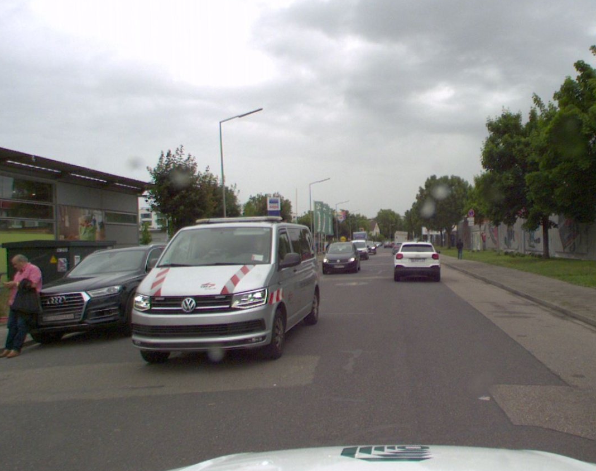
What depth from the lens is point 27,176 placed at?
75.1ft

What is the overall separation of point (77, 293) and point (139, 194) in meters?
22.8

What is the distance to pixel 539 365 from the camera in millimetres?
6403

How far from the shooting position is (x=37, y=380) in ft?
24.0

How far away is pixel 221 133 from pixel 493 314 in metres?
22.2

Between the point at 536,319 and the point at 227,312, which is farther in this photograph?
the point at 536,319

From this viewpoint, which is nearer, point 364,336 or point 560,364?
point 560,364

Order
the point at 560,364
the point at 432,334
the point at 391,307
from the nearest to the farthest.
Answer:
the point at 560,364 < the point at 432,334 < the point at 391,307

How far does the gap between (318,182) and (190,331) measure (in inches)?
2182

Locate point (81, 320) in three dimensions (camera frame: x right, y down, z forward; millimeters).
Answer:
(-3537, 1430, 9844)

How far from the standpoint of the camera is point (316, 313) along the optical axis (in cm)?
1054

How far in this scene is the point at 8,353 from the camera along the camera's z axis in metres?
9.86

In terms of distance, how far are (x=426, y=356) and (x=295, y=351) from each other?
1887 mm

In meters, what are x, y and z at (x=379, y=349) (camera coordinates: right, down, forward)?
(1.21, 1.60, 7.58)

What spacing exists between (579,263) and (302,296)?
67.9ft

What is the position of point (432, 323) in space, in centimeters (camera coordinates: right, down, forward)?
(258, 162, 981)

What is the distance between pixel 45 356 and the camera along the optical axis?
9264 mm

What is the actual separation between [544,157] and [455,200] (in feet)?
165

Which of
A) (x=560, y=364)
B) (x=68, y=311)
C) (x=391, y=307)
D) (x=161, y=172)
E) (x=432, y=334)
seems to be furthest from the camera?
(x=161, y=172)

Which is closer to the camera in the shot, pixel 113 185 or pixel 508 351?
pixel 508 351

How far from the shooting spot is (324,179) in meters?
61.8

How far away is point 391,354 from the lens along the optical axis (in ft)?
23.7

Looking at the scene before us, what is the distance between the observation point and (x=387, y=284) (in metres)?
18.6
